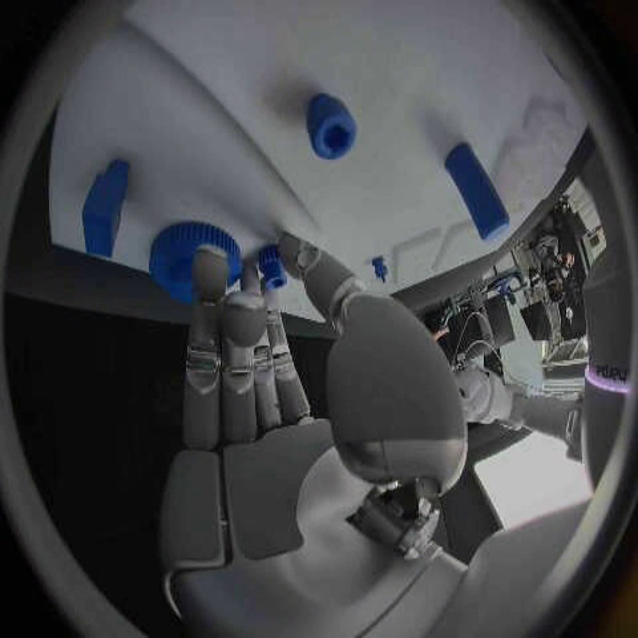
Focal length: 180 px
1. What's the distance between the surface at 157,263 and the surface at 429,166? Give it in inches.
It comes to 6.3 inches.
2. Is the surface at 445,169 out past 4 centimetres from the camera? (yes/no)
yes
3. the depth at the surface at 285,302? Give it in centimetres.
Roughly 22.1 centimetres from the viewpoint.
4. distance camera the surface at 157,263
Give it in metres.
It's roughly 0.083 metres from the lens.
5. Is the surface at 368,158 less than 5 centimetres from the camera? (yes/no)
no
